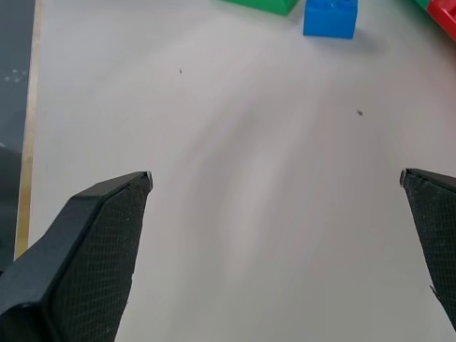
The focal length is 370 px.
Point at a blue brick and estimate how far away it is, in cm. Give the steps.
Pixel: (330, 13)
Opposite edges: (304, 13), (356, 17)
Apparent span = sqrt((356 - 304)**2 + (17 - 13)**2) = 52 px
Real span ~ 3.1 cm
Distance from the camera = focal length * real span / apparent span = 370 * 3.1 / 52 = 22.1 cm
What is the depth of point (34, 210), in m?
0.178
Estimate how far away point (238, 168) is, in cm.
18.9
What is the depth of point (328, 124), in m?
0.203
